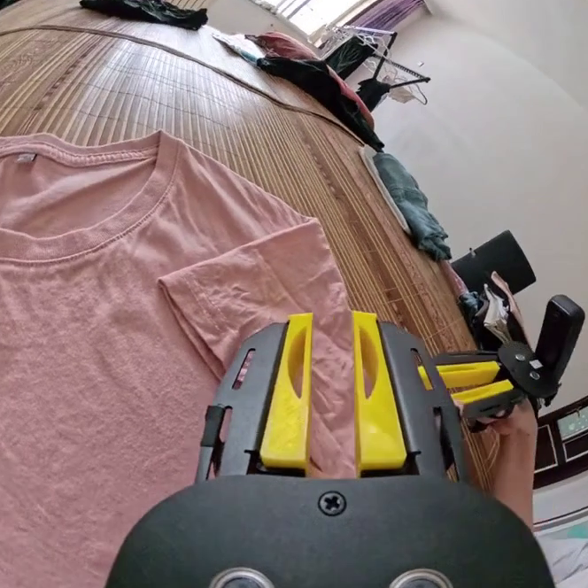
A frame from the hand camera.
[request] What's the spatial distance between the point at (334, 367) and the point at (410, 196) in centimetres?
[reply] 98.9 cm
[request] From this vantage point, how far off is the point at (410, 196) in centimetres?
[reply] 102.2 cm
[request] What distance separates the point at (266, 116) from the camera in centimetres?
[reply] 70.9 cm
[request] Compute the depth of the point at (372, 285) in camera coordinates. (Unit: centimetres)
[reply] 56.4 cm
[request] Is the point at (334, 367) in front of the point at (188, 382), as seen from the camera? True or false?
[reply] false
